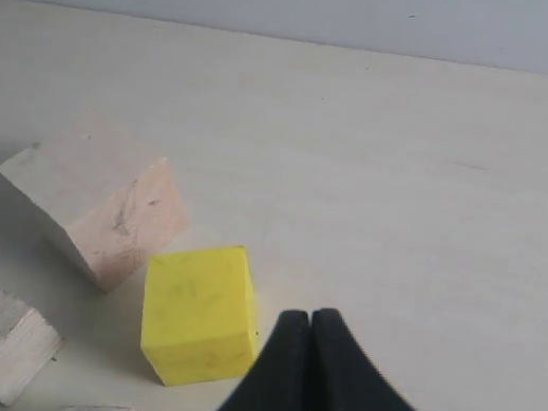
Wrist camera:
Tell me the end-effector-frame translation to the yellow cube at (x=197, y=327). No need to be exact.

Left: 2 in / down: 4 in / forward: 6 in

